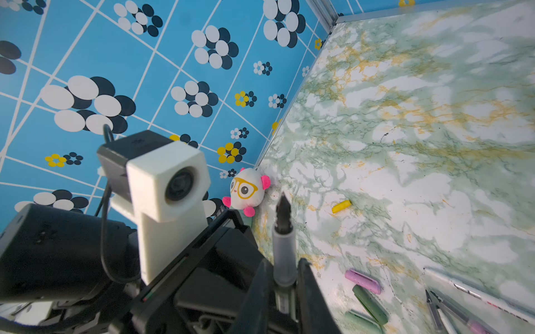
In the tool frame, the up-or-down offset from the tool line to the pink pen at (x=361, y=280) is 20.9 cm down.
The forward offset of the plush toy from the gripper's fingertips along the tool axis is 36.8 cm.
With respect to the fingers, the plush toy is located on the left.
The approach depth from the fingertips to the pink pen at (x=361, y=280) is about 13.3 cm.
For the fingers to line up with the pink pen at (x=361, y=280), the hand should shift 13.5 cm right.
